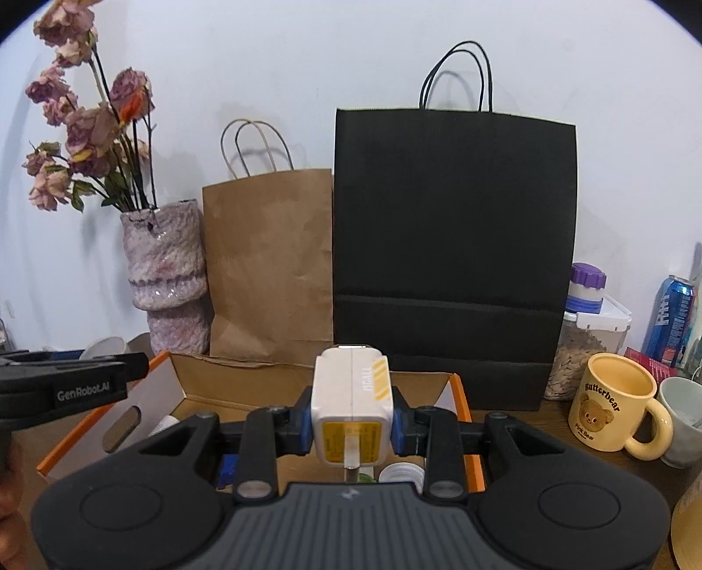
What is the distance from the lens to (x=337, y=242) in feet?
1.088

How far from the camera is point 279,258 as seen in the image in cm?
39.9

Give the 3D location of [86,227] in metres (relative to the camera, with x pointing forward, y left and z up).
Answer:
(0.550, 0.619, 0.208)

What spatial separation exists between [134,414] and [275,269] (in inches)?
9.64

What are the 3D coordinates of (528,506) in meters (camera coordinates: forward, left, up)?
(0.046, -0.033, -0.035)

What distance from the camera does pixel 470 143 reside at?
26.8 cm

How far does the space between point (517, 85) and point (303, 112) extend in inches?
11.66

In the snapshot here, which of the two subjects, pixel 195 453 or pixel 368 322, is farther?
pixel 368 322

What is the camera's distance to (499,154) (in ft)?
0.863

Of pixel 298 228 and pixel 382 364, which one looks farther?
pixel 298 228

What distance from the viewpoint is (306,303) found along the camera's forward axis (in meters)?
0.407

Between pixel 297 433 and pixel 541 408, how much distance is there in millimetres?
363

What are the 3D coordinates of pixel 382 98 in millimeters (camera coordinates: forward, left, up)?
(357, -40, 285)

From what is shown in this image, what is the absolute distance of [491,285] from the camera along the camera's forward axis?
1.014 feet

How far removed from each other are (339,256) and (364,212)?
5.3 cm

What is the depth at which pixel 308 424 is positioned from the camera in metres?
0.101

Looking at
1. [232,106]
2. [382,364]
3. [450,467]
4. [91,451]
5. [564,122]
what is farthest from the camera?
[232,106]

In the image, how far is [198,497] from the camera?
49 mm

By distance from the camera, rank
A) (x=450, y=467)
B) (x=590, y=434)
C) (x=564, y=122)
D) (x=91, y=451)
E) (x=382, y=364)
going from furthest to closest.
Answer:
(x=564, y=122) → (x=590, y=434) → (x=91, y=451) → (x=382, y=364) → (x=450, y=467)

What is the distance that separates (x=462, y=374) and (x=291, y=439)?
29.5 cm

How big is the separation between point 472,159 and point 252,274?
0.301 meters

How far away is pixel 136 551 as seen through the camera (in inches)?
1.28

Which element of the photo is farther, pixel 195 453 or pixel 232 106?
pixel 232 106
